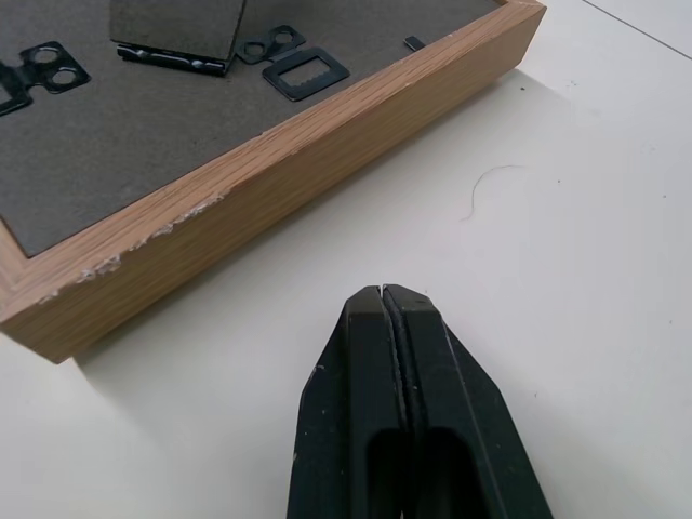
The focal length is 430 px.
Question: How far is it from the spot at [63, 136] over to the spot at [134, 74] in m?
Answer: 0.03 metres.

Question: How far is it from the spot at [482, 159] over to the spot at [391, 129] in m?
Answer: 0.04 metres.

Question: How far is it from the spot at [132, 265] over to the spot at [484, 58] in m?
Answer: 0.13 metres.

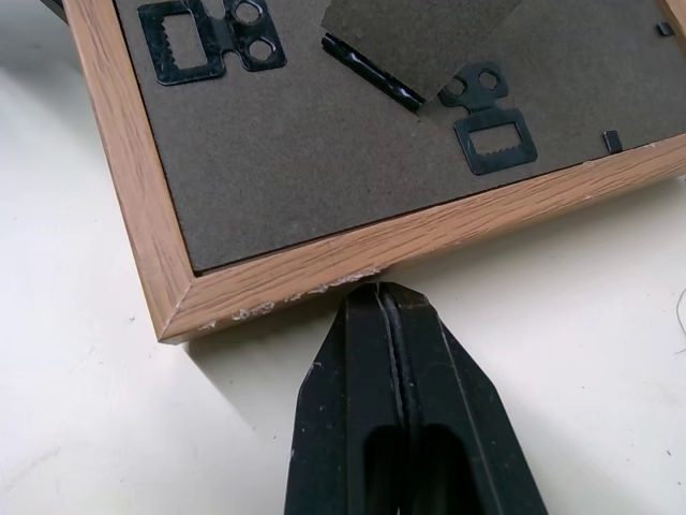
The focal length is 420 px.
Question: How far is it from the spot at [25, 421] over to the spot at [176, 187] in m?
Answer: 0.06 metres.

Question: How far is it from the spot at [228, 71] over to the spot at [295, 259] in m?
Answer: 0.05 metres.

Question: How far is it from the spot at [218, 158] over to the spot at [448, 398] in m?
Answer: 0.07 metres.

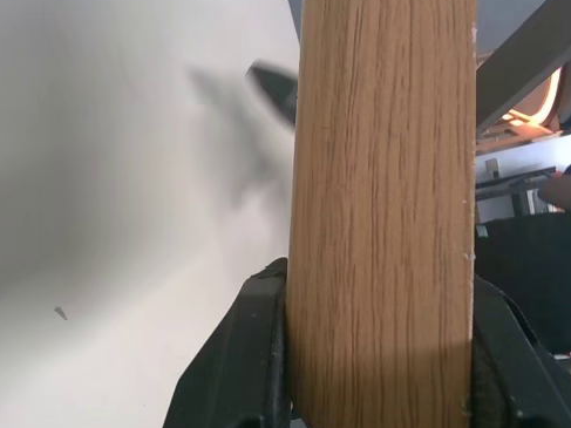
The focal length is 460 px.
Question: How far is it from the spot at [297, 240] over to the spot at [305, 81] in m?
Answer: 0.03 metres.

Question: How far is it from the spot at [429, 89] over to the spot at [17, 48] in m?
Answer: 0.18 metres.

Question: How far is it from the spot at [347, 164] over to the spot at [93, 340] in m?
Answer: 0.17 metres.

